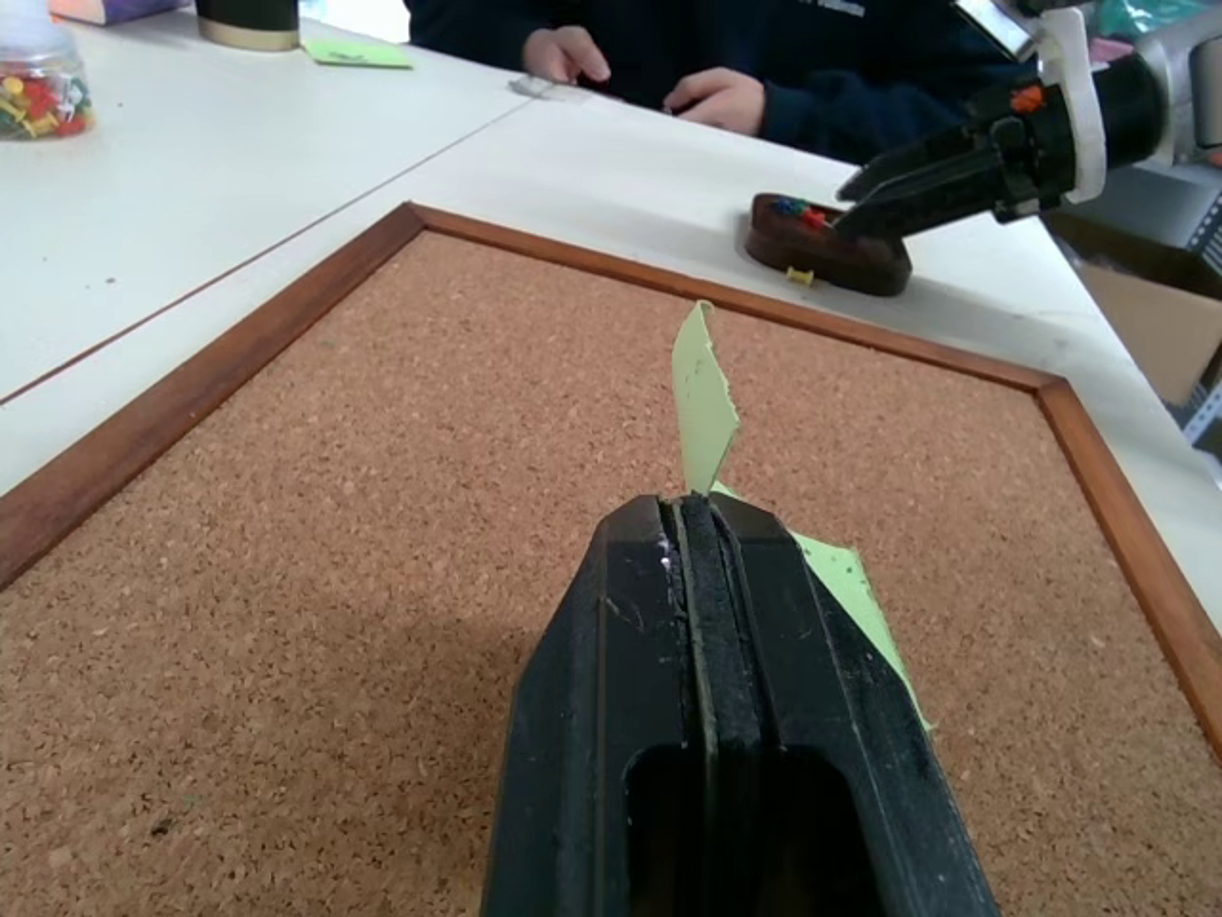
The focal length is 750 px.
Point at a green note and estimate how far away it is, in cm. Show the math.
Location: (325, 48)
Edge pixels: (305, 50), (406, 56)
Size in pixels = √((406 - 305)² + (56 - 50)²) = 101 px
True size ≈ 7.8 cm
Distance from the camera = focal length × true size / size in pixels = 750 × 7.8 / 101 = 57.9 cm
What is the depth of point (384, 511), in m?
0.182
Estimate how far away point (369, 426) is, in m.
0.207
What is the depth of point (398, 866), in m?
0.120
